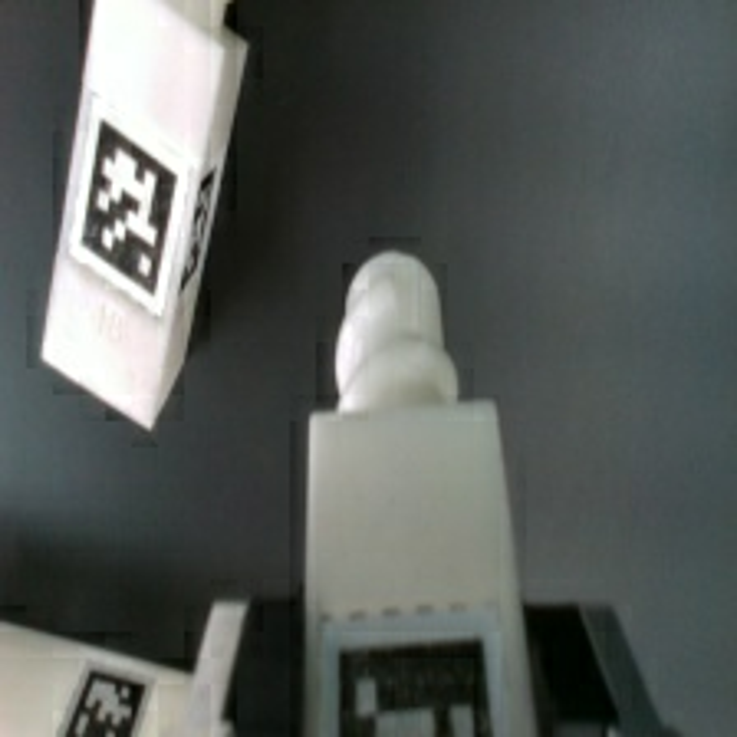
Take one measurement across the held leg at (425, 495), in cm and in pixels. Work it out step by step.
Real span ≈ 2.8 cm
Endpoints: (310, 495), (508, 495)
Span in pixels = 508 - 310 = 198 px
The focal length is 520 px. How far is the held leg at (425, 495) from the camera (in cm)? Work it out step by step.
Depth = focal length * real span / span in pixels = 520 * 2.8 / 198 = 7.4 cm
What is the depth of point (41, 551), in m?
0.182
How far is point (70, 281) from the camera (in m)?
0.134
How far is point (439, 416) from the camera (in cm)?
7.8
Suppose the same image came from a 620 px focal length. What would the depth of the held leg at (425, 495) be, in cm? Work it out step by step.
Depth = focal length * real span / span in pixels = 620 * 2.8 / 198 = 8.8 cm
